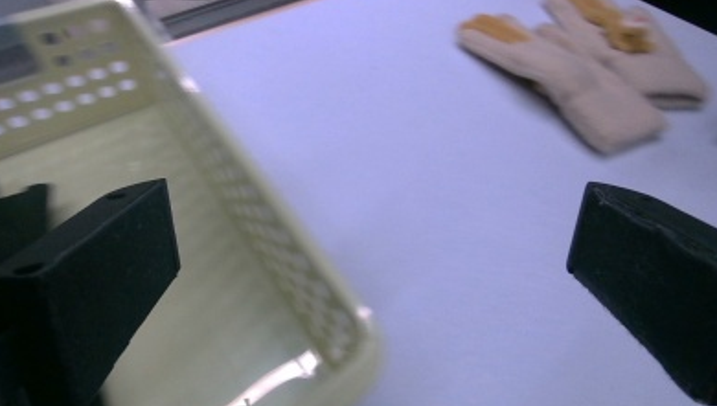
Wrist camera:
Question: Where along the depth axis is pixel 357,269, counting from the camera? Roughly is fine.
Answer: 245 mm

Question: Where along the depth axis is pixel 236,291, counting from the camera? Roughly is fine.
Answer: 226 mm

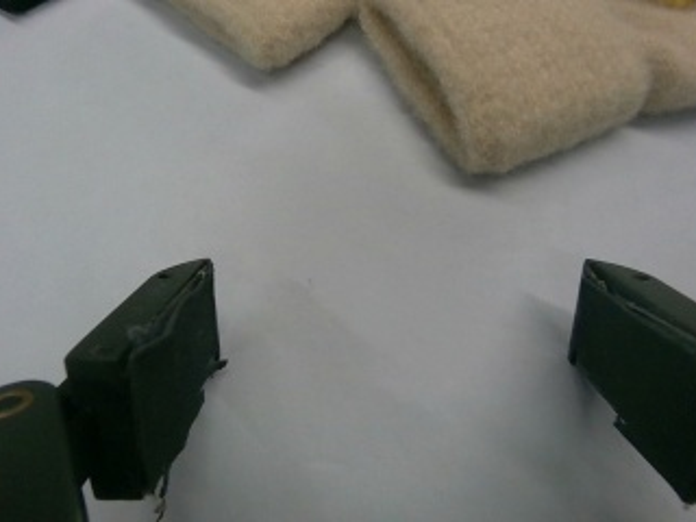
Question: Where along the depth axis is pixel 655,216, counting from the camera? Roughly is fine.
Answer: 118 mm

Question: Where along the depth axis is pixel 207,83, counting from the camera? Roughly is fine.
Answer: 143 mm

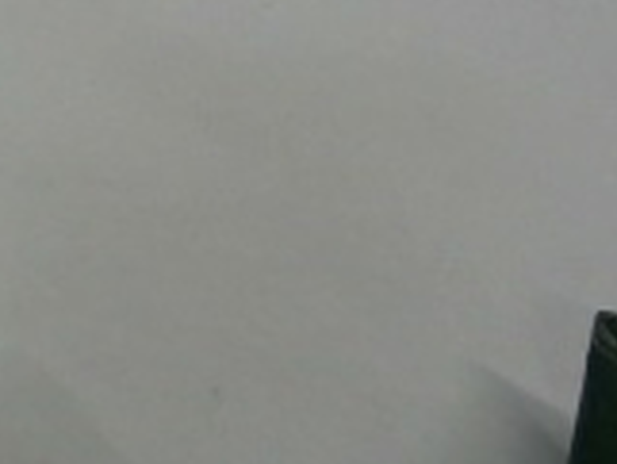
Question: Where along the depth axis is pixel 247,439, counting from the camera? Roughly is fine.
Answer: 103 mm

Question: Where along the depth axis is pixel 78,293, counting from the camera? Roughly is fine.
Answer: 111 mm

